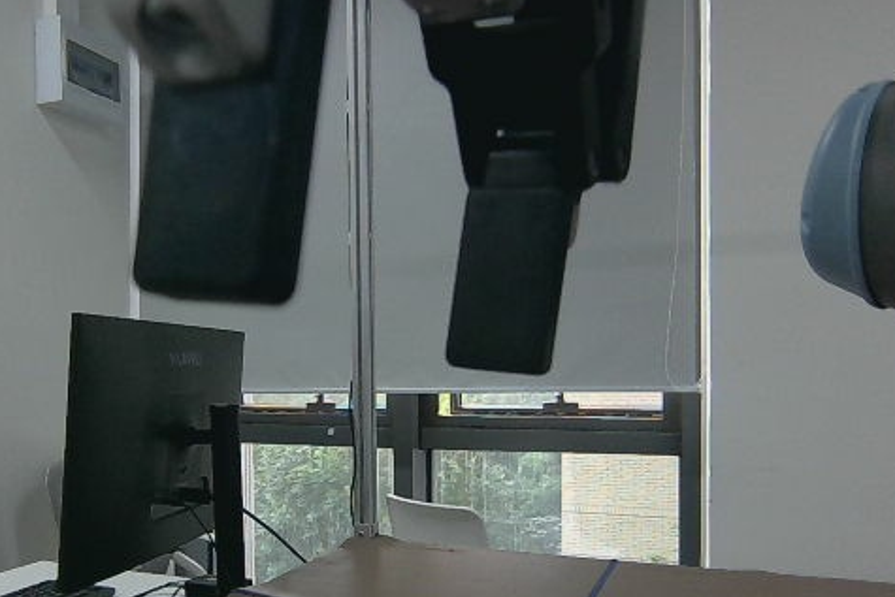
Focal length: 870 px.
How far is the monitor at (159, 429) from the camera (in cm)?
116.1
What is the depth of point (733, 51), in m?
2.232
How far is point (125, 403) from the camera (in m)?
1.076
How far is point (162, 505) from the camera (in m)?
1.183
